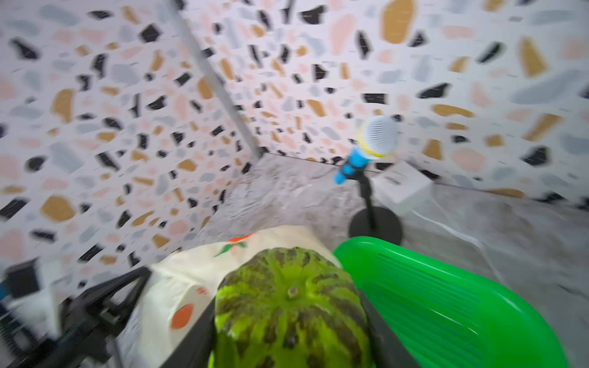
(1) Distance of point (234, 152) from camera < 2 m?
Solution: Yes.
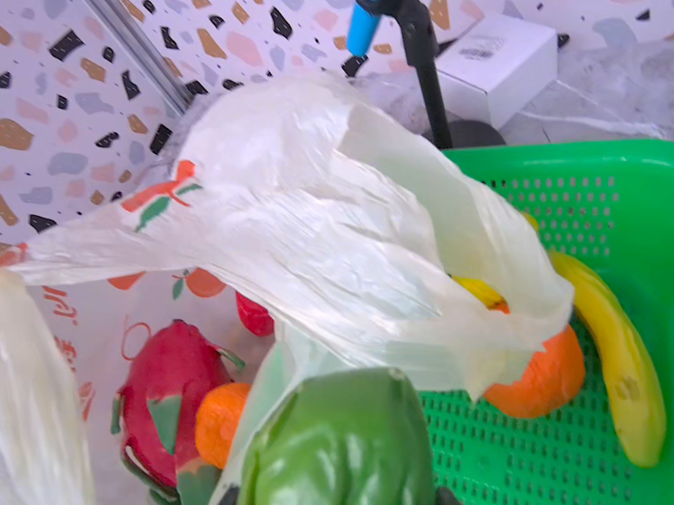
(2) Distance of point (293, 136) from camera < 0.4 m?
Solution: Yes.
